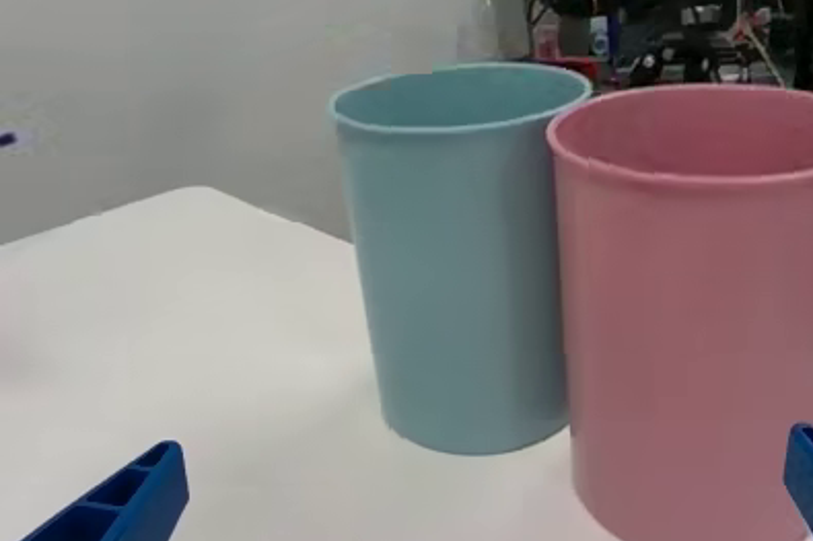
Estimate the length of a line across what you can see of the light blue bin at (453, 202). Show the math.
Actual span ≈ 26.6 cm
Edge pixels: (461, 66), (461, 453)
Apparent span = 453 - 66 = 387 px
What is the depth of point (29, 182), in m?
1.40
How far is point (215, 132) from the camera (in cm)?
163.2
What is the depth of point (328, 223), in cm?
188.4
